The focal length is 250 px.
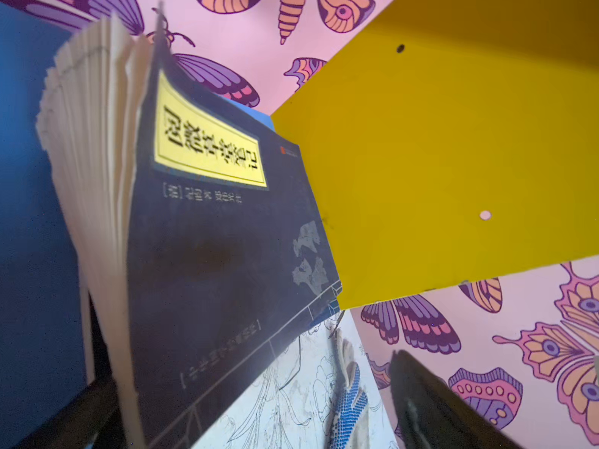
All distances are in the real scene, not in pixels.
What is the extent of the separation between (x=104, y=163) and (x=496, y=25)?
9.02 inches

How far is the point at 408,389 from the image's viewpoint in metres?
0.092

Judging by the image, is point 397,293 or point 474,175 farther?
point 397,293

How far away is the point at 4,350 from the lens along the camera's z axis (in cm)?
7.6

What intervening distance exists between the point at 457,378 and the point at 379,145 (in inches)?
19.19

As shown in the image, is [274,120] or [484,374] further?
[484,374]

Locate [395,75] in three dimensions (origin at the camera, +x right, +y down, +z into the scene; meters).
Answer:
(0.072, -0.107, 0.205)

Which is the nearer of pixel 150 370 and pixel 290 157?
pixel 150 370

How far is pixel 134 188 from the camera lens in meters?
0.083

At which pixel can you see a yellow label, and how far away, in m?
[212,154], 0.128 m

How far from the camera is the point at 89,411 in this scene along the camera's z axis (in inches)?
2.31

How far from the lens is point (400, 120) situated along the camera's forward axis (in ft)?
0.671

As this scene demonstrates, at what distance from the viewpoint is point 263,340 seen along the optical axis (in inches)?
4.89

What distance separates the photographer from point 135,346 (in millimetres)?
73

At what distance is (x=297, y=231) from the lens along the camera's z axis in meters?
0.195

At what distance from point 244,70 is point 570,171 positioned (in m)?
0.372

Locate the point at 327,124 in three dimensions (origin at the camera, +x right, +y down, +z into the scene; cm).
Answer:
(2.4, -8.6, 23.8)

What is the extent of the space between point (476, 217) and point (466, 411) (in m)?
0.141
